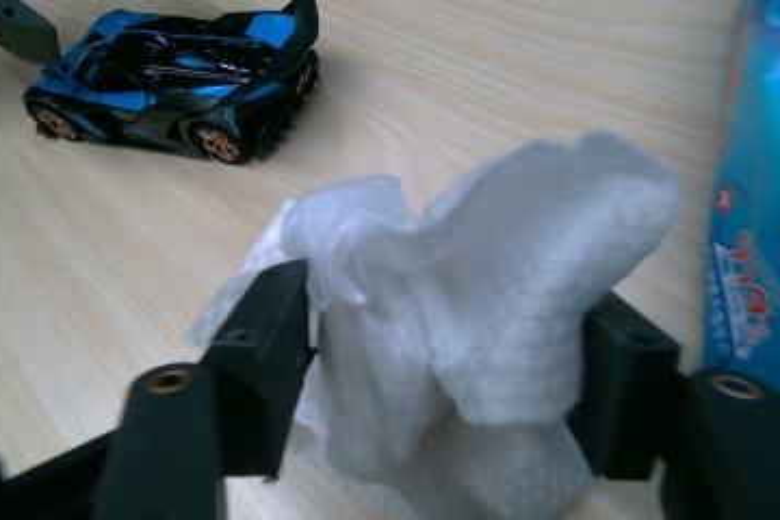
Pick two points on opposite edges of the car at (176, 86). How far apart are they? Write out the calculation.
Real size ≈ 12.5 cm
Endpoints: (24, 94), (314, 80)
Size in the image = √((314 − 24)² + (94 − 80)²) = 290 px
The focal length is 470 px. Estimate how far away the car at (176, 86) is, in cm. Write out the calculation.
Depth = focal length × real size / size in the image = 470 × 12.5 / 290 = 20.3 cm
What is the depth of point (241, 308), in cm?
8.2
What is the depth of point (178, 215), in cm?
18.0
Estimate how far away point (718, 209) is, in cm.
12.1
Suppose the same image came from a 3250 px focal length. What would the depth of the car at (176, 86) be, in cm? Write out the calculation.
Depth = focal length × real size / size in the image = 3250 × 12.5 / 290 = 140.1 cm
